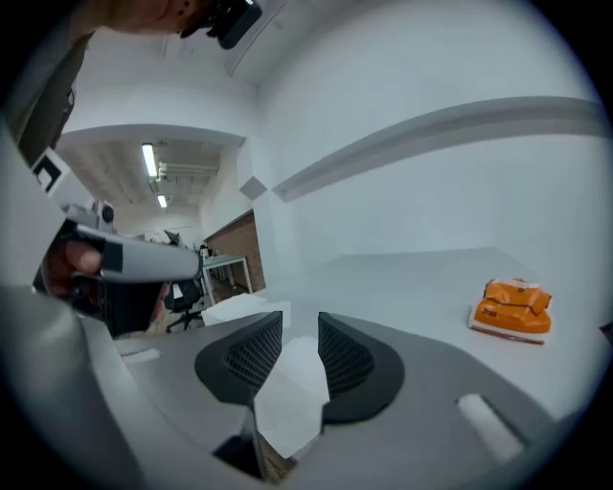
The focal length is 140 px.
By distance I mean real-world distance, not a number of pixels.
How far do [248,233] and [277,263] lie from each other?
120.0 centimetres

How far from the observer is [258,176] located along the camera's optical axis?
131.6 centimetres

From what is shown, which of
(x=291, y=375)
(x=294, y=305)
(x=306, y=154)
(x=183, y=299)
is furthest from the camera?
(x=183, y=299)

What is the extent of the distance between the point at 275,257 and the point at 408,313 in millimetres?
1295

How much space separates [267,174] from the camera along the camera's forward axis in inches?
54.24

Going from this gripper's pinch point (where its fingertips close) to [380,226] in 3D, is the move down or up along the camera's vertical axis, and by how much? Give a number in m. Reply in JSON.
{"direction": "up", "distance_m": 0.153}

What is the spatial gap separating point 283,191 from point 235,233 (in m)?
1.829

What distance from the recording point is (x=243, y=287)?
9.441 feet

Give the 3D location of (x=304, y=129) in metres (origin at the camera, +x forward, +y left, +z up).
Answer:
(0.991, 0.007, 0.900)

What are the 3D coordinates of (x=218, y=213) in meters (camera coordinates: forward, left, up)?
(3.121, 2.052, 0.663)

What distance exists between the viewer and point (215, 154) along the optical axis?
109.40 inches

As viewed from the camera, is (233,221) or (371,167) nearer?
(371,167)

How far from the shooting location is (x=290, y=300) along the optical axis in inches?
18.75

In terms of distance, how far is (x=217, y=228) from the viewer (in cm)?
333.1

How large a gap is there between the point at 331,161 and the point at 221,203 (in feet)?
9.086

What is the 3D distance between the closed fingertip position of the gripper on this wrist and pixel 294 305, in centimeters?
36.9

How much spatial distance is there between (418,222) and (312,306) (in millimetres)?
762

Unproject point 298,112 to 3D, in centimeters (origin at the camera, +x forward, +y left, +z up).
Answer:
(99.7, 5.7, 111.2)

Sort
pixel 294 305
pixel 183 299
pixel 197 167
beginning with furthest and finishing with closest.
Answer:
pixel 197 167, pixel 183 299, pixel 294 305

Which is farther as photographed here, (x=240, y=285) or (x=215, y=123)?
(x=240, y=285)

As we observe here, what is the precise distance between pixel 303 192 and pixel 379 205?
71.4cm

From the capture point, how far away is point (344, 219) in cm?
106.0

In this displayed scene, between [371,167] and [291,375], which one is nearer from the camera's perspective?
[291,375]

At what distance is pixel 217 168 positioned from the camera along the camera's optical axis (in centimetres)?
287.9

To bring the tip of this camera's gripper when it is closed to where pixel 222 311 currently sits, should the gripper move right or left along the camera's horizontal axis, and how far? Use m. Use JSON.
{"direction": "left", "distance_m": 0.274}

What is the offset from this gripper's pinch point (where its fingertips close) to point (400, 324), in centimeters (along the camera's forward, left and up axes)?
(15.1, -21.7, -13.0)

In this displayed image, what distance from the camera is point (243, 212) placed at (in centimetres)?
208.7
